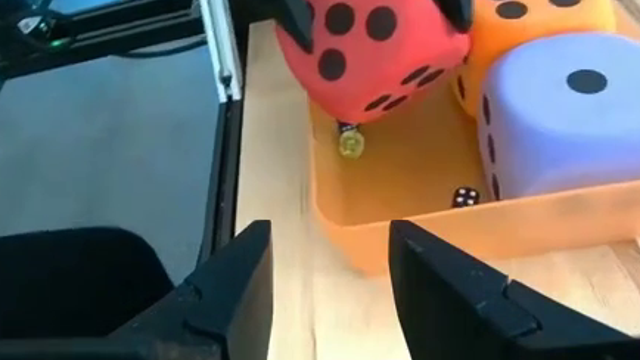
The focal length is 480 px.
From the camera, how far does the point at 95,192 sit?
1.526 metres

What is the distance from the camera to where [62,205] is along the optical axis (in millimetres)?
1521

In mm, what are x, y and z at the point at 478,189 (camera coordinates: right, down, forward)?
(96, 5, 294)

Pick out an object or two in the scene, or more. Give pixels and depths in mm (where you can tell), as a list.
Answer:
- orange die (544,9): 261 mm
- purple die (580,118): 218 mm
- orange tray (521,222): 233 mm
- magenta die (373,30): 231 mm
- tiny dark cube (460,196)

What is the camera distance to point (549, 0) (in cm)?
26.6

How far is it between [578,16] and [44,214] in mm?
1647

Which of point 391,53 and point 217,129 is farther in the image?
point 217,129

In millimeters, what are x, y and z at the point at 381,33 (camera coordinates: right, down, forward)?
(30, -72, 230)

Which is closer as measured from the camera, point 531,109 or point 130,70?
point 531,109

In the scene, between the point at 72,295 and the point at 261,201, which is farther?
the point at 72,295

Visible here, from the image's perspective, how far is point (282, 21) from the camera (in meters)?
0.235

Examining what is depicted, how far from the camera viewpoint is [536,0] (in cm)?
26.8

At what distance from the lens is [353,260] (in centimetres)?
26.8

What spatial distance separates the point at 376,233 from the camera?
0.236 meters

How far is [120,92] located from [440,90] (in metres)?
1.773

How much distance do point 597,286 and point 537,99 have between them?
0.336 ft

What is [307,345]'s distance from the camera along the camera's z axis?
10.31 inches

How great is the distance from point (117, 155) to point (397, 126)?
148.6 centimetres
